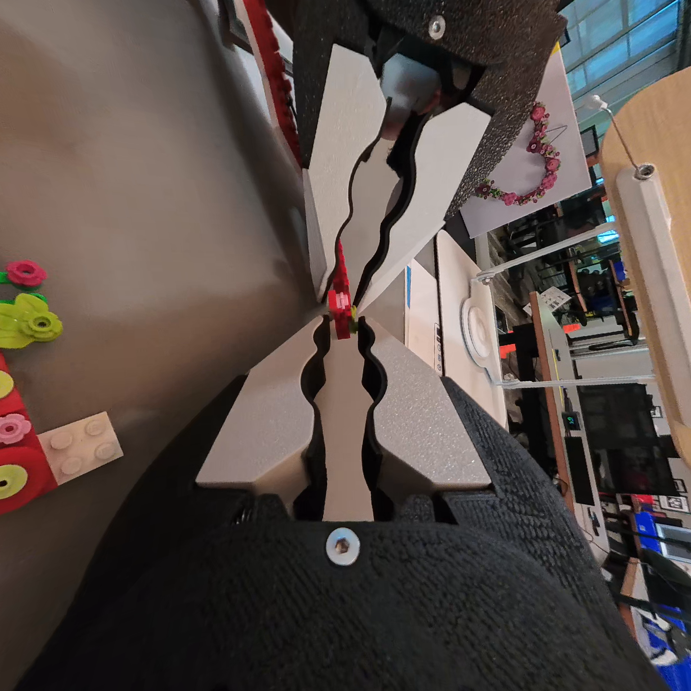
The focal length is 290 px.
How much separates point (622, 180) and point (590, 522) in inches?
62.47

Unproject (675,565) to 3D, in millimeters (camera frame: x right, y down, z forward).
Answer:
(2442, 1629, 2146)

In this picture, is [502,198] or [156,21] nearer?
[156,21]

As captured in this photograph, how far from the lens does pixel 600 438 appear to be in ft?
6.741

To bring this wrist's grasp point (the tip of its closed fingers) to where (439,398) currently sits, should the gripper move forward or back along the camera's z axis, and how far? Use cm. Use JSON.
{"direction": "back", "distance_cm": 6.7}

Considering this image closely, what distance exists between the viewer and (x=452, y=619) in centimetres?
4.2

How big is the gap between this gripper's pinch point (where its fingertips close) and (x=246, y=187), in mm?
90

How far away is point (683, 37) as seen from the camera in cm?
470.1

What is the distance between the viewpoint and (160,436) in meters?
0.108

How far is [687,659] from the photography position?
3.372 ft

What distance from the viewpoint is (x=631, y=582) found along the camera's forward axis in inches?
45.71

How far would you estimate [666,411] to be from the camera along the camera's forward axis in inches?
9.39

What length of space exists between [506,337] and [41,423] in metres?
2.032

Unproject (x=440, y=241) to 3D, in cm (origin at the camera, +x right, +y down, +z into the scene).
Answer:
(10.9, -11.9, 33.2)

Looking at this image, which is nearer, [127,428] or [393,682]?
[393,682]

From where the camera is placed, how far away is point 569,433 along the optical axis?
4.223ft

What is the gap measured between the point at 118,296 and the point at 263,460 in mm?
88

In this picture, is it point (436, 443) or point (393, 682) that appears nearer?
point (393, 682)

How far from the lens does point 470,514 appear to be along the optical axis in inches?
2.30

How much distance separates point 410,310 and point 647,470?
3.175 metres

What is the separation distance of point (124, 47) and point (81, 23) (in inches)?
0.54

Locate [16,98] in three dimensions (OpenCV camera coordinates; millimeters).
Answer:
(-110, -83, 97)

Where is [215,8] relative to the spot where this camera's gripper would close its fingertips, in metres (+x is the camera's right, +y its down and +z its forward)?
(-0.074, -0.179, 0.012)

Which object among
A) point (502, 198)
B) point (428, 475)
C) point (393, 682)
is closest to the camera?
point (393, 682)

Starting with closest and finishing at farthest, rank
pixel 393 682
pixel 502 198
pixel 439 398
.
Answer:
1. pixel 393 682
2. pixel 439 398
3. pixel 502 198

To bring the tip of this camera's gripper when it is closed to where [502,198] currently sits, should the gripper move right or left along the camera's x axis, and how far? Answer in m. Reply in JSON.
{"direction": "right", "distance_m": 0.206}

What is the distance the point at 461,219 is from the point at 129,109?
39.9 centimetres
